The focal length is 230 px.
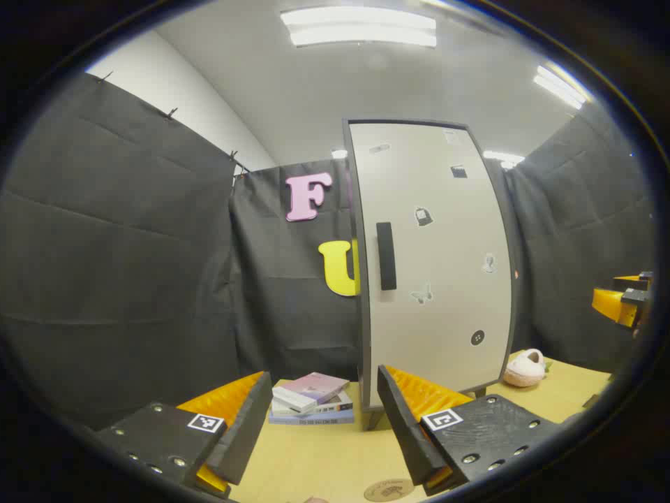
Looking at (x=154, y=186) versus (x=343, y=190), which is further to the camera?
(x=343, y=190)

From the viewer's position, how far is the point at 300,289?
3.719 feet

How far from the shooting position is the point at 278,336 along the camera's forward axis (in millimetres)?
1053

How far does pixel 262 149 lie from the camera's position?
2.781 metres

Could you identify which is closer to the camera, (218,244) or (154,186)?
(154,186)

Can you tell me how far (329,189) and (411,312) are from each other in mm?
1109

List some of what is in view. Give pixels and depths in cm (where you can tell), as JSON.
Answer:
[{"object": "table", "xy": [319, 454]}, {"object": "cabinet", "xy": [437, 279], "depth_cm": 45.9}, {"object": "coaster", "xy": [389, 490]}]

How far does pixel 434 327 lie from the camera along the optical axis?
1.446ft

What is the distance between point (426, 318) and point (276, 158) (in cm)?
366.5

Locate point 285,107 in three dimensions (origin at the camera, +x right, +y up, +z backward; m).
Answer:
(-0.554, 1.978, -2.131)

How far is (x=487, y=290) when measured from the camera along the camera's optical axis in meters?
0.447

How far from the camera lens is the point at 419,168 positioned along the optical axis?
1.677ft

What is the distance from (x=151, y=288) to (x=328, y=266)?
0.872 m

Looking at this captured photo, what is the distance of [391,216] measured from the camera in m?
0.488

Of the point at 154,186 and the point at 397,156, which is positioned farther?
the point at 154,186

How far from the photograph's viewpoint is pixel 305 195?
1.364 meters

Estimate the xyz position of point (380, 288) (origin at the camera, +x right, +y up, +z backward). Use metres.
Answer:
(0.098, -0.090, -0.464)

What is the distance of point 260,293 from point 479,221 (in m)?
1.057
